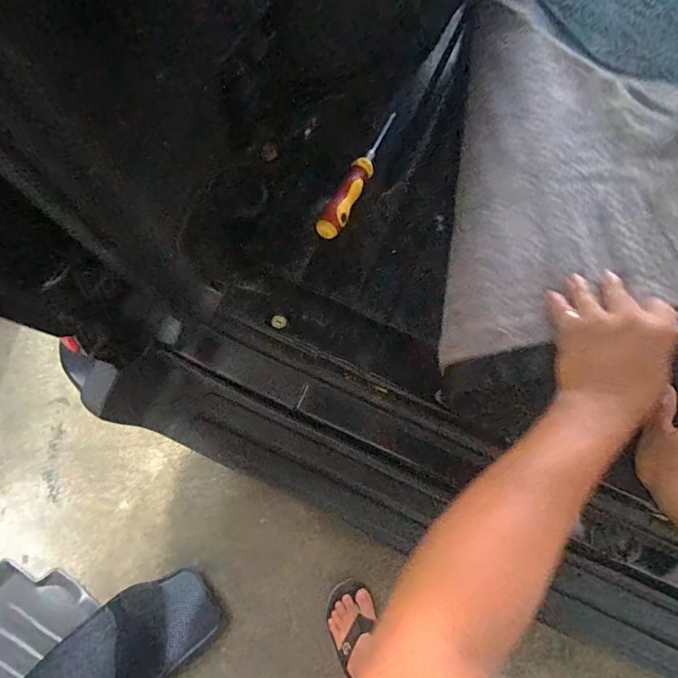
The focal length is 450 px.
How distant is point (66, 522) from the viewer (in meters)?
1.073

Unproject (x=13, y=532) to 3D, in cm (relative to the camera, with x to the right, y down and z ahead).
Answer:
(-81.1, 48.2, 106.6)

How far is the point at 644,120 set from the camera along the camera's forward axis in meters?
0.522

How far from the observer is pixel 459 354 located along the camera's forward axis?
0.488 metres

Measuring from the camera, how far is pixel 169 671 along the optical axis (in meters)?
0.988

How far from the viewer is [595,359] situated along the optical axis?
39.8cm

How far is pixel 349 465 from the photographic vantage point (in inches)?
24.86

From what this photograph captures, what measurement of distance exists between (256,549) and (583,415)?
0.910 m

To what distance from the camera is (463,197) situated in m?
0.531

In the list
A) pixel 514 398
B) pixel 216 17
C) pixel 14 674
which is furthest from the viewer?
pixel 14 674

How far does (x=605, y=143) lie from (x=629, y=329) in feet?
0.804

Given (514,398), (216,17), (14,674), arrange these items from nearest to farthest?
(514,398), (216,17), (14,674)

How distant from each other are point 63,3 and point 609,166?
0.583m

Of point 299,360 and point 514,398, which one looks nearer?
point 514,398

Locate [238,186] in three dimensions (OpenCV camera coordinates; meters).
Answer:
(-0.131, -0.196, 0.581)

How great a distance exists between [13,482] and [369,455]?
1020 millimetres

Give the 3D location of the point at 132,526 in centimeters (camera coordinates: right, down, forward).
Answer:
(-51.3, 46.7, 107.7)

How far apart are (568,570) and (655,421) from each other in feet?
0.868

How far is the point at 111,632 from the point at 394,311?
1052mm

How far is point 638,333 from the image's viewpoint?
0.392m

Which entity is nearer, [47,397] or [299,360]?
[299,360]

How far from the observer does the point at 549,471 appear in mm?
364

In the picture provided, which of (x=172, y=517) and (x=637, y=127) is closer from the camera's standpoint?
(x=637, y=127)
